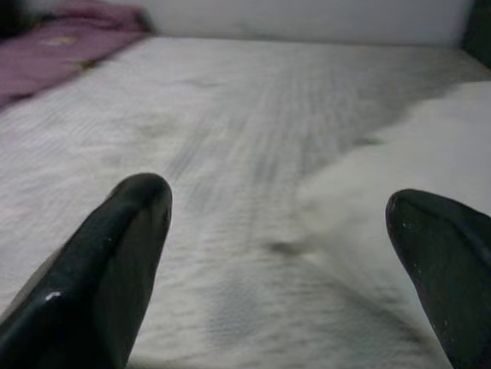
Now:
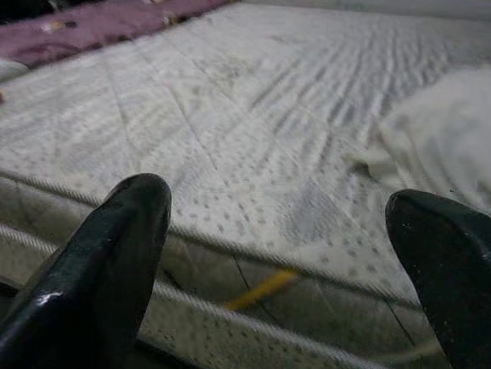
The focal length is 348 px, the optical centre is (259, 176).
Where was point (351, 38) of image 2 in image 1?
[270, 75]
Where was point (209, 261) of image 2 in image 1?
out of view
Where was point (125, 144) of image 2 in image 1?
[40, 246]
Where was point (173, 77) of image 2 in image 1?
[90, 144]
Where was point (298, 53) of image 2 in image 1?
[218, 100]
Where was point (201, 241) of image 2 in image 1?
[132, 365]
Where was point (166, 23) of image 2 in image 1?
[78, 70]
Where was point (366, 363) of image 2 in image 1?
out of view
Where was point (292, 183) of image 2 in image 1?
[220, 273]
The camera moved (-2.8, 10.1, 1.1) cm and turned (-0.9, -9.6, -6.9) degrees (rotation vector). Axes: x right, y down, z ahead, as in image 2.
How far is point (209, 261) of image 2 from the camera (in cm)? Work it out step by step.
In image 1: out of view, so can't triangulate
Estimated depth ≈ 34.2 cm
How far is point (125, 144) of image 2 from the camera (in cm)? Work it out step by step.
In image 1: (40, 246)
Lens distortion: small
With the camera's turn undone = (40, 246) rotated by (0.9, 9.6, 6.9) degrees = (109, 214)
Parallax in y = 214 − 144 = 70 px
Pixels from centre = 214 − 176 = 38 px
Depth = (focal length × move down − pixels from centre × move ahead) / parallax = (348 × 10.1 − 38 × 1.1) / 70 = (3514.8 − 41.8) / 70 = 3473 / 70 = 49.6 cm
